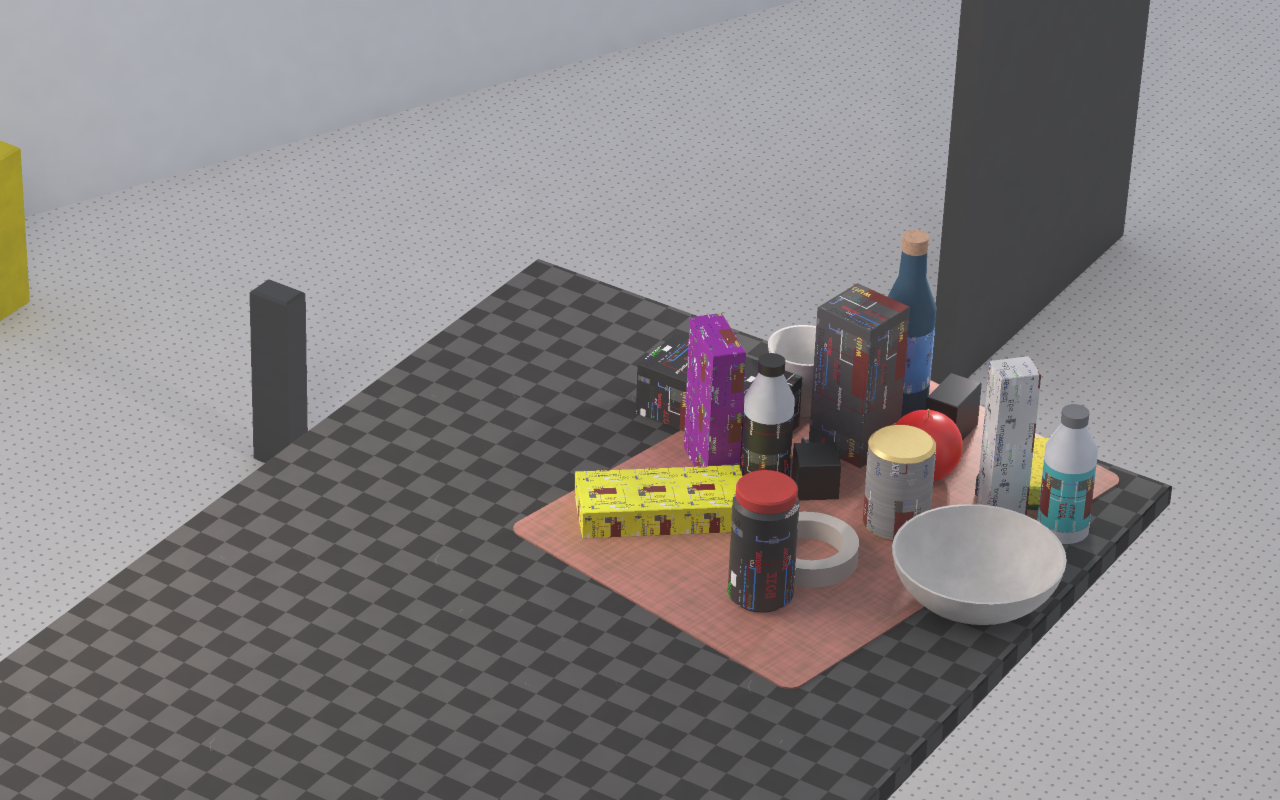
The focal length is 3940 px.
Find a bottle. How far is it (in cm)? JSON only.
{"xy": [768, 419], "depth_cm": 433.9}
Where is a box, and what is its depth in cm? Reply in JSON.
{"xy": [714, 392], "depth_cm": 433.8}
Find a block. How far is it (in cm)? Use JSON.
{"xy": [957, 402], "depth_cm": 446.6}
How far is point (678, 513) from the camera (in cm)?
431.4
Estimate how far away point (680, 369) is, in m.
4.49
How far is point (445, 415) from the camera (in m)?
4.52
